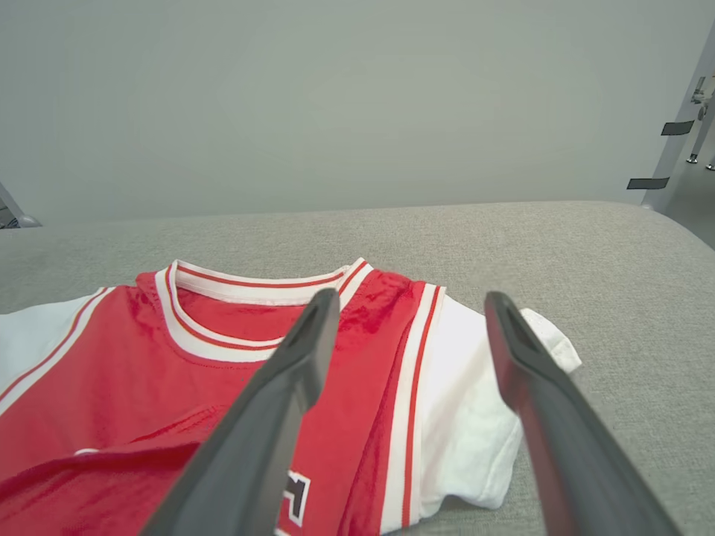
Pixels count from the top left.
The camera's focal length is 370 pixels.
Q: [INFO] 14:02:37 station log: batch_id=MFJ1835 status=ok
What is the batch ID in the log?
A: MFJ1835
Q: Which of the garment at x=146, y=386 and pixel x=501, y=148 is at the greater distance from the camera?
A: Pixel x=501, y=148.
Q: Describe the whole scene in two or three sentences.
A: A red and white jersey with striped trim lies loosely spread on a grey, speckled surface. Two blurry dark gripper fingers reach in from the bottom of the view. Behind the surface is a plain pale wall, with some metal framing at the right edge.
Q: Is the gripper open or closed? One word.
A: Open
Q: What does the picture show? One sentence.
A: A robot gripper's fingers are held over a red and white jersey lying on a grey surface.
